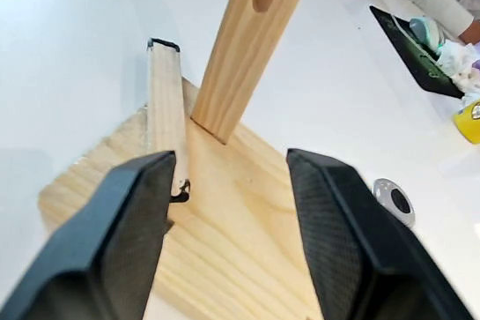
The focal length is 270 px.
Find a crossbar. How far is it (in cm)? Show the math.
Location: (166, 109)
Opposite edges: (147, 121), (185, 119)
Apparent size = √((185 - 147)² + (121 - 119)²) = 38 px
True size ≈ 2.7 cm
Distance from the camera = focal length × true size / apparent size = 270 × 2.7 / 38 = 19.2 cm
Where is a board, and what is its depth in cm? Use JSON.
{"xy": [227, 277], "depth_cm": 16.0}
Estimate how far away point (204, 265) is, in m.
0.157
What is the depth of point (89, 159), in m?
0.155
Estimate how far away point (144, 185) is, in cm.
7.5
